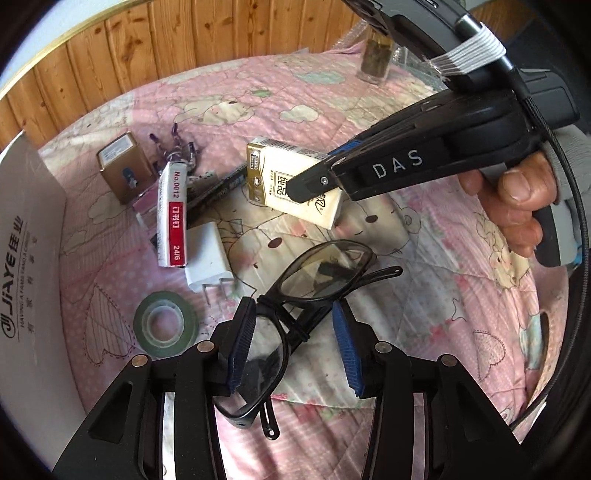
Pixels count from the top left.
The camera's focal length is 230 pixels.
Question: Tell me the distance from the camera to the spot at (390, 106). Use a full sentence.
Answer: The z-distance from the camera to the spot at (390, 106) is 321mm.

Question: Compare the spot at (277, 138) with the spot at (147, 208): which one is closer to the camera? Use a full sentence.
Answer: Of the spot at (277, 138) and the spot at (147, 208), the lower depth value goes to the spot at (147, 208).

Question: If I'm looking through this camera, how far away is the spot at (248, 69)? Use a full sentence.
Answer: The distance between the camera and the spot at (248, 69) comes out to 357mm.

Question: which is deeper the spot at (152, 212) or the spot at (261, 298)
Use a full sentence.
Answer: Ranking the spot at (152, 212) and the spot at (261, 298) by depth, the farther comes out as the spot at (152, 212).

